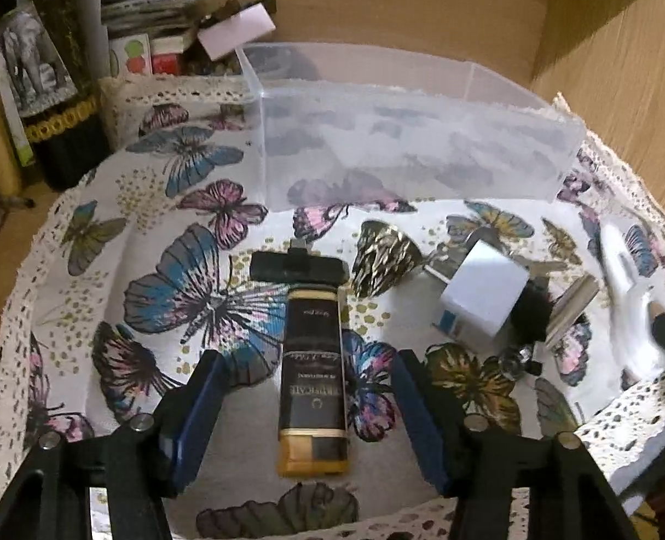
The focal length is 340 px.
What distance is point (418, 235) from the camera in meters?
0.190

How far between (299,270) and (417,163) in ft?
0.320

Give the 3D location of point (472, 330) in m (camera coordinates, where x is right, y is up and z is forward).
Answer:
(0.058, -0.025, 0.129)

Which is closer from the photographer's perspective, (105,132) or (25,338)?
(25,338)

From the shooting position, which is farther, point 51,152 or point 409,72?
point 409,72

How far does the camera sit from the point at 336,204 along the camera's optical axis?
199 millimetres

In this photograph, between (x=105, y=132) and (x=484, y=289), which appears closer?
(x=484, y=289)

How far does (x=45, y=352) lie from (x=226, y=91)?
0.260 metres

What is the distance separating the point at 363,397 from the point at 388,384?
0.039 feet

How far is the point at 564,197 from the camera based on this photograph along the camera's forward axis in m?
0.259

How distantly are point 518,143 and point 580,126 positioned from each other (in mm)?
72

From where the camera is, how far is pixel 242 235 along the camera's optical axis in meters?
0.175

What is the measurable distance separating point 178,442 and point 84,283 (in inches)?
4.61

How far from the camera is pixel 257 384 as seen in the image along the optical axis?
120 mm

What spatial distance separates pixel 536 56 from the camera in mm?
396

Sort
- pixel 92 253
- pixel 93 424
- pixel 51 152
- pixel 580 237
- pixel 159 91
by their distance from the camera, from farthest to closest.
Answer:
pixel 159 91
pixel 580 237
pixel 51 152
pixel 92 253
pixel 93 424

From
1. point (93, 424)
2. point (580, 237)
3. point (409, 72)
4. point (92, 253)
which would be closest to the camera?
point (93, 424)

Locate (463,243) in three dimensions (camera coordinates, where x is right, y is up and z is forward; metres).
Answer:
(0.079, 0.016, 0.190)

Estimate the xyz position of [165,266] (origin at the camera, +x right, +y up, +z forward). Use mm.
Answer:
(-82, 2, 152)

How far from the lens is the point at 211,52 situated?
0.258m

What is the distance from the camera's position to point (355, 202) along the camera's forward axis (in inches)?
7.94

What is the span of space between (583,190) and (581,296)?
0.214 metres

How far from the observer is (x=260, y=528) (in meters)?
0.082
